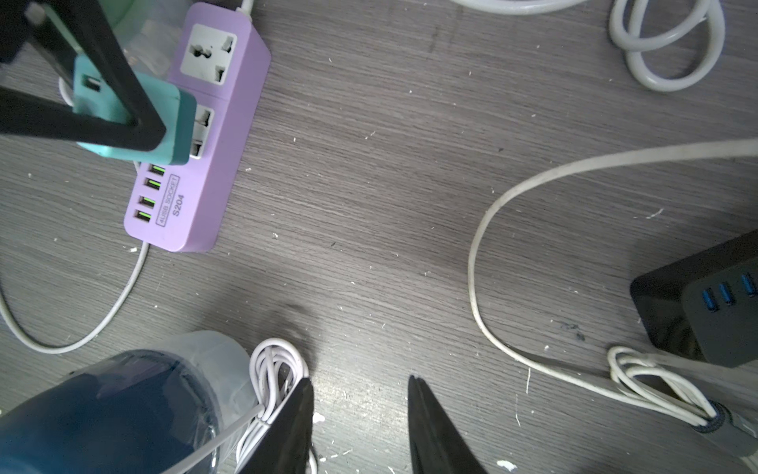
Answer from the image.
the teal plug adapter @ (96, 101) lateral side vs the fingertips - Left.
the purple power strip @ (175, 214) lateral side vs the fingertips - Left.
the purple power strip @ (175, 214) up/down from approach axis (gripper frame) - Up 2.2 centimetres.
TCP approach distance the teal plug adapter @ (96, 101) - 7.2 centimetres.
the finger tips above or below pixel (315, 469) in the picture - Above.
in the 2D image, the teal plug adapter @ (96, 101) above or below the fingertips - Above.
